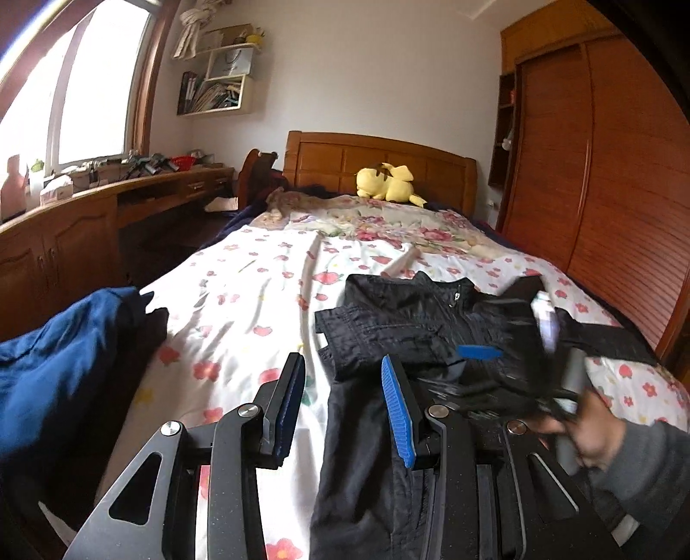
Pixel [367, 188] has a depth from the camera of 64.7 inches.
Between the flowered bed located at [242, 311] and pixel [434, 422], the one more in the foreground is pixel [434, 422].
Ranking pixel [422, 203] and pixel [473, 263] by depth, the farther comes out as pixel [422, 203].
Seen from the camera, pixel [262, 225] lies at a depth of 42.4 inches.
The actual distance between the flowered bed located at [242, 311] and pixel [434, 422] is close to 17.9 inches.
